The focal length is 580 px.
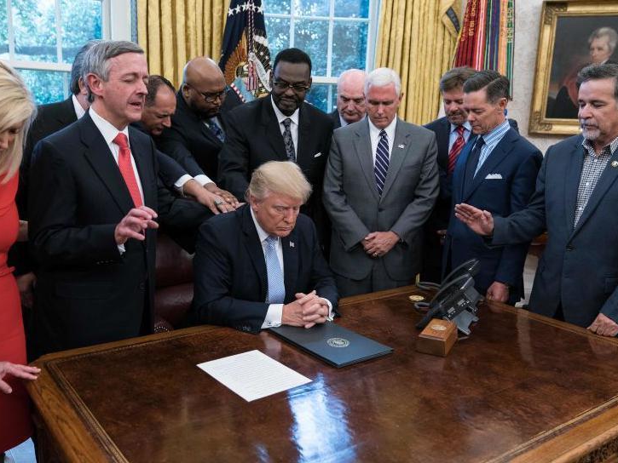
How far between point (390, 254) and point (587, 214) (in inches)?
40.3

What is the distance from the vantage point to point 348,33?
6611 mm

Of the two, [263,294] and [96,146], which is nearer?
[96,146]

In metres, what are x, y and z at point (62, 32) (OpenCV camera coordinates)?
(-2.21, -1.79, 5.13)

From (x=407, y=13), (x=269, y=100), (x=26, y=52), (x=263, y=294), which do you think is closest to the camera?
(x=263, y=294)

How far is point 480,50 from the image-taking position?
6408mm

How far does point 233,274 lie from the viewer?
8.20 feet

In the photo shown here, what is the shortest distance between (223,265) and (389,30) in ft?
15.3

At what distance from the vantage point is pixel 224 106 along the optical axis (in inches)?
156

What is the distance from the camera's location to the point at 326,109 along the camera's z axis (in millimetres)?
6674

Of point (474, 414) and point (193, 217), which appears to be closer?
point (474, 414)

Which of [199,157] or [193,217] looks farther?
[199,157]

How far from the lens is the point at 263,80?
5437mm

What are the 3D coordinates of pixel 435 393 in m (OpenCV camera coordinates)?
(0.38, 0.49, 1.79)

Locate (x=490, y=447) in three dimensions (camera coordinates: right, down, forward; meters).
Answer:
(0.46, 0.55, 1.51)

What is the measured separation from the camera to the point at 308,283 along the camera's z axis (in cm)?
271

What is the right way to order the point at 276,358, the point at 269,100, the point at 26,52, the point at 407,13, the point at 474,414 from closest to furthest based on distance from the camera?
the point at 474,414
the point at 276,358
the point at 269,100
the point at 26,52
the point at 407,13

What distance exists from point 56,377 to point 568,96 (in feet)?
20.6

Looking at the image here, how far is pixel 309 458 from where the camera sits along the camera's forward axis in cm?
140

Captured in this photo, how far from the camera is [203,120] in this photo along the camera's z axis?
11.4 ft

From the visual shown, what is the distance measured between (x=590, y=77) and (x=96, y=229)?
7.10 ft

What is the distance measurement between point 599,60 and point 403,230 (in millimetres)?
4379

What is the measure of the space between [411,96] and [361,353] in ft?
16.2
